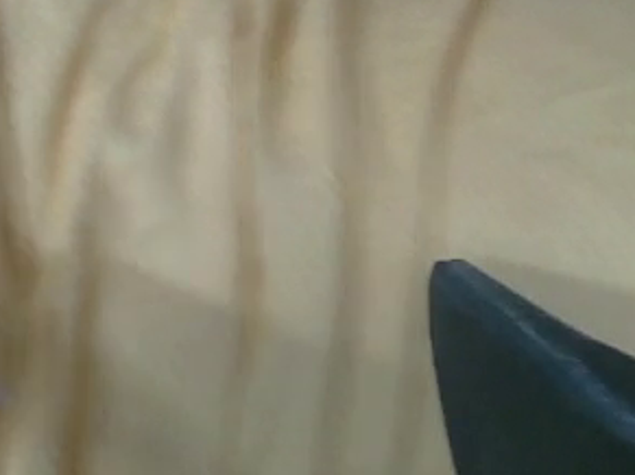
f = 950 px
Say the depth of the spot at (x=444, y=471).
16.6 cm

depth from camera for the spot at (x=184, y=221)
17.9 cm

How far into the scene is the spot at (x=367, y=465), counting from the camera?
16.9 cm

